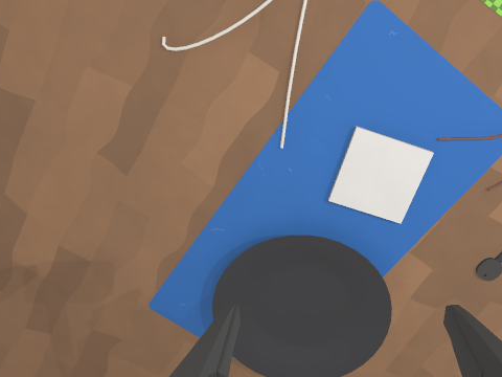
- Left of the end effector or right of it, where's the plate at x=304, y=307?
- left
- Which of the key or the tile is nearest the gripper's fingertips?
- the tile
- How deep is the plate relative to the fingertips, in the gripper's pointing direction?
- 267 millimeters
- Find the left/right offset of the point at x=350, y=199 relative to the tips of the gripper.
- right: 33 millimeters
- The gripper needs to line up with the point at x=265, y=142; what side-to-side move does that take?
- left: 60 millimeters
- What is the depth value of the point at x=265, y=142?
- 396 millimeters
- which way to nudge the arm for the point at x=187, y=64, left or right
- left
